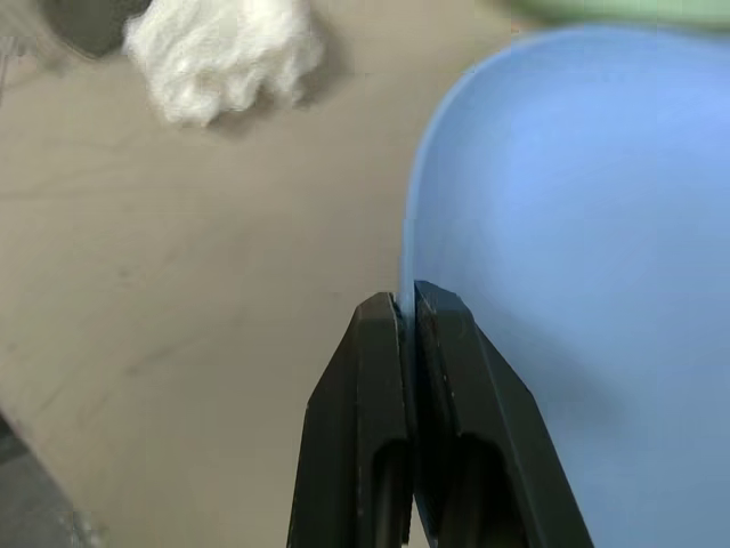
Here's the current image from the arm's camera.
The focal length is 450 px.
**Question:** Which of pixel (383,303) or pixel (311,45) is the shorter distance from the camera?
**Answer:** Pixel (383,303) is in front.

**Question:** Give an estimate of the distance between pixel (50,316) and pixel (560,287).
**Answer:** approx 160 millimeters

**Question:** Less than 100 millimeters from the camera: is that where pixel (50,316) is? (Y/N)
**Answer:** N

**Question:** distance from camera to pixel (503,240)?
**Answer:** Close to 117 millimeters.

